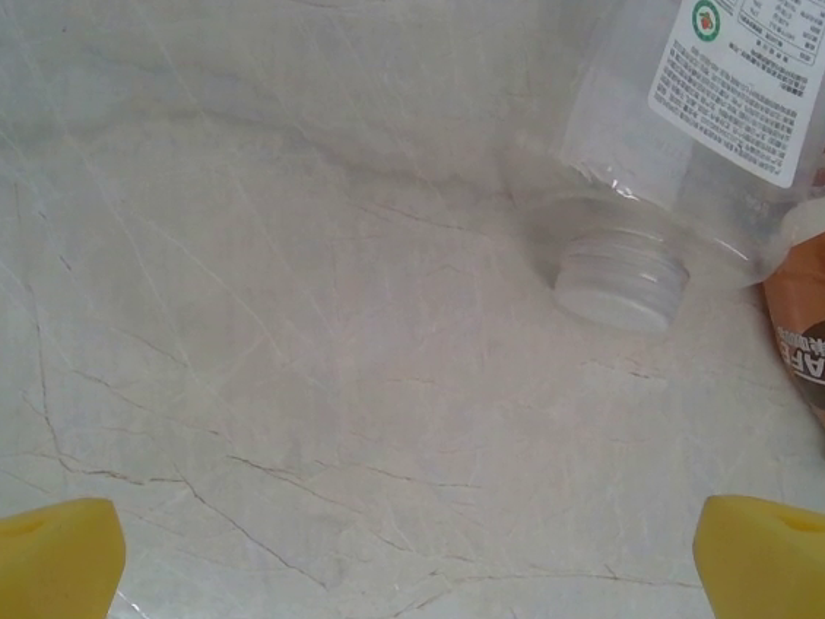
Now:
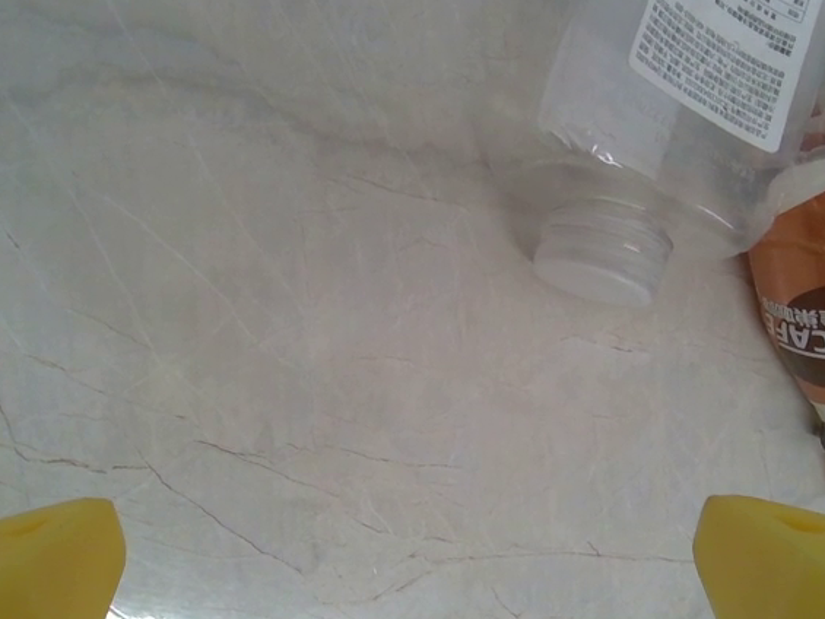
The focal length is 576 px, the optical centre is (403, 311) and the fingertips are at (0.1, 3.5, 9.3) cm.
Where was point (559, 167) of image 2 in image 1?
[580, 200]
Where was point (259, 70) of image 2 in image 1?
[296, 106]
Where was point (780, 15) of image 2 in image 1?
[792, 58]
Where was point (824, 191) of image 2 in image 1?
out of view
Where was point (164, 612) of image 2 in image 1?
out of view
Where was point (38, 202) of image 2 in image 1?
[89, 227]
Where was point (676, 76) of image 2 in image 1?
[693, 116]
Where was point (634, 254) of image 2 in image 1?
[651, 284]
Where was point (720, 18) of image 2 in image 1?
[734, 61]
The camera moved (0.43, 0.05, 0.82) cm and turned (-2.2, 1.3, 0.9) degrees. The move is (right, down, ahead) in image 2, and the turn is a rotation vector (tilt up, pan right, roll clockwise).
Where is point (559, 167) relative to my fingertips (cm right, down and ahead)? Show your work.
In image 1: (580, 200)
Lens distortion: small
Without the rotation = (580, 200) rotated by (2.2, -1.3, -0.9) degrees = (565, 175)
Parallax in y = 175 - 167 = 8 px, too small to triangulate
Estimated depth ≈ 17.0 cm
Right of the camera = (x - centre x) · depth / focal length = (559 - 403) · 17.0 / 576 = 4.6 cm
Down from the camera = (y - centre y) · depth / focal length = (167 - 311) · 17.0 / 576 = -4.2 cm
Offset = (right, down, depth) - fingertips = (4.6, -4.2, 17.0) - (0.1, 3.5, 9.3) = (4.5, -7.7, 7.7) cm
If I closed now, would that point be between the fingertips? no
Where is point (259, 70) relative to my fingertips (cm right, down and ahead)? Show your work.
In image 1: (296, 106)
Lens distortion: small, but the shift is too small to rely on once the turn is undone
Estimated depth ≈ 18.0 cm
Right of the camera = (x - centre x) · depth / focal length = (259 - 403) · 18.0 / 576 = -4.5 cm
Down from the camera = (y - centre y) · depth / focal length = (70 - 311) · 18.0 / 576 = -7.5 cm
Offset = (right, down, depth) - fingertips = (-4.5, -7.5, 18.0) - (0.1, 3.5, 9.3) = (-4.6, -11.0, 8.7) cm
If I closed now, would that point be between the fingertips? no
